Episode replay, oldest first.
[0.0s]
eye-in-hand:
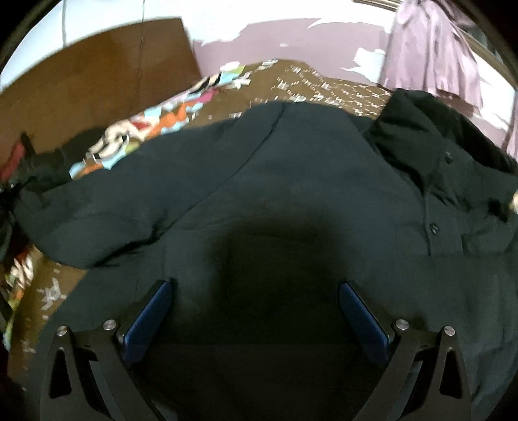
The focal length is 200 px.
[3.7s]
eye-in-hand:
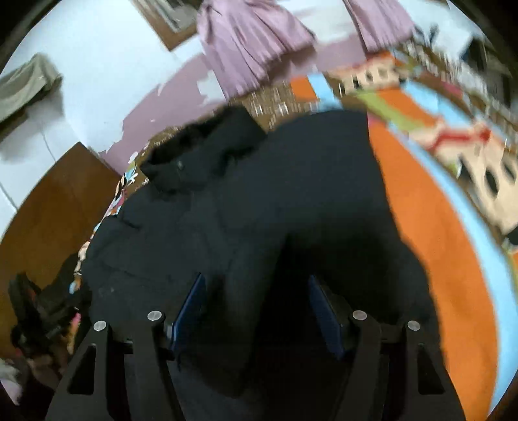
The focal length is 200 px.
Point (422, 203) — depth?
0.134 m
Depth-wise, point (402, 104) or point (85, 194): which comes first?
point (402, 104)
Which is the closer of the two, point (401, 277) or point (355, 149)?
point (401, 277)
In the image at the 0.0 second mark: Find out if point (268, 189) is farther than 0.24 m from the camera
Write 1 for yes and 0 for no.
0
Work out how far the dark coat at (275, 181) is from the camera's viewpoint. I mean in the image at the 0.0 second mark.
0.140 m
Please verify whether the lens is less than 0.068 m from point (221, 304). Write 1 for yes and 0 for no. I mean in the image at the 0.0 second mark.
0
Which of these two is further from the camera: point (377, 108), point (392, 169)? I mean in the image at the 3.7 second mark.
point (377, 108)
